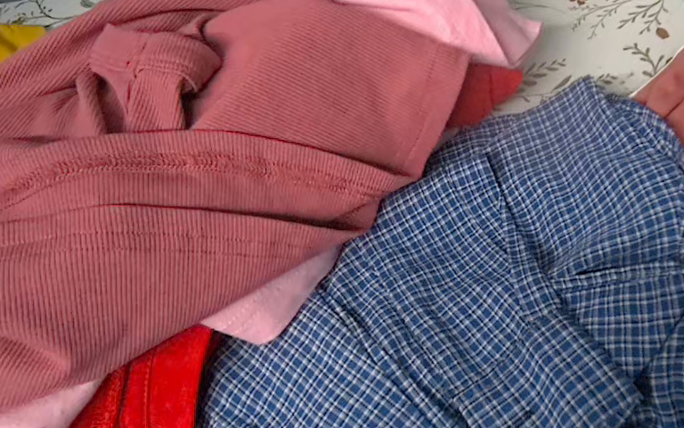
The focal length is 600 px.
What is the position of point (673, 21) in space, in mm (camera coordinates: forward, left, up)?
(338, -203, 113)

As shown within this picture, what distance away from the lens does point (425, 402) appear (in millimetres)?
259

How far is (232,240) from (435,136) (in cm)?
10.6

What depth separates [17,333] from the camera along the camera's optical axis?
264 mm

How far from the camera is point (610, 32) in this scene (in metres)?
0.36

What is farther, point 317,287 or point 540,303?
point 317,287

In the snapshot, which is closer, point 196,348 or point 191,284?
point 191,284

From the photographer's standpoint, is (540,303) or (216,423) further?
(216,423)

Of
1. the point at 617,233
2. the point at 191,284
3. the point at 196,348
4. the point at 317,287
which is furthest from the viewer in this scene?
the point at 317,287

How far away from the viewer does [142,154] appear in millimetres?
285

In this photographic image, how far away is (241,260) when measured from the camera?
284mm

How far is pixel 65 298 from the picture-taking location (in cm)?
26.9

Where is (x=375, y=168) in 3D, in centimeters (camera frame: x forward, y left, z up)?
(29.8, -1.8, 2.1)

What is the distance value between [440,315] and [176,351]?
0.393 ft

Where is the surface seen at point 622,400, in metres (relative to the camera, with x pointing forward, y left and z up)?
(0.213, -0.108, -0.069)

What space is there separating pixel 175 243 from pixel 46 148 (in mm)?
62

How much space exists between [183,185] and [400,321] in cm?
10.9

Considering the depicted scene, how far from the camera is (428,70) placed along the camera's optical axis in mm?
292

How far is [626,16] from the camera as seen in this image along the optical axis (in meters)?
0.36

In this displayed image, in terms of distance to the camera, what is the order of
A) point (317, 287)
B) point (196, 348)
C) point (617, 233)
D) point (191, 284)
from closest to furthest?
point (617, 233)
point (191, 284)
point (196, 348)
point (317, 287)

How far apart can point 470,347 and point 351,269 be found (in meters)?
0.08

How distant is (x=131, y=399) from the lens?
0.985 ft

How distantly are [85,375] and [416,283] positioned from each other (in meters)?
0.14
